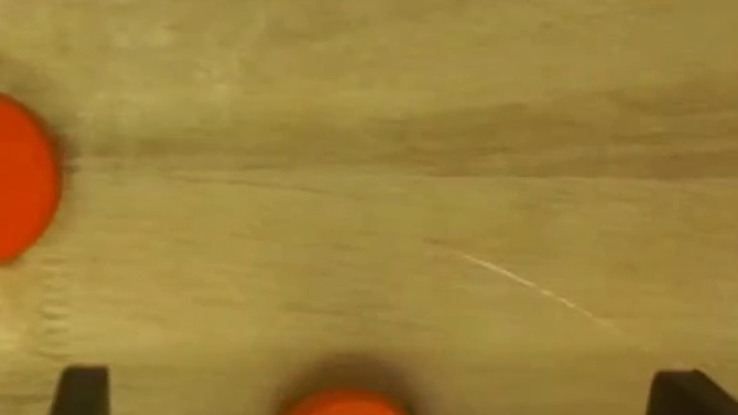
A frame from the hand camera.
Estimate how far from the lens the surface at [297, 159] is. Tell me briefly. The z-distance from the camera to the surface at [297, 159] is 22.9 centimeters.
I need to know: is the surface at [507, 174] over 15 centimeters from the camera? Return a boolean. true
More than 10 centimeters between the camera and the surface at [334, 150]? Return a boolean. true
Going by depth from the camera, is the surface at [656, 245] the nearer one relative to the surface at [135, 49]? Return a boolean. false
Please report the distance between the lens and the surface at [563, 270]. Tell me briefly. Measured from the camera, the surface at [563, 270] is 24.9 centimeters away.
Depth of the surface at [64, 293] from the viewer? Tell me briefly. Along the camera's viewing axis, the surface at [64, 293] is 21.9 centimeters out.
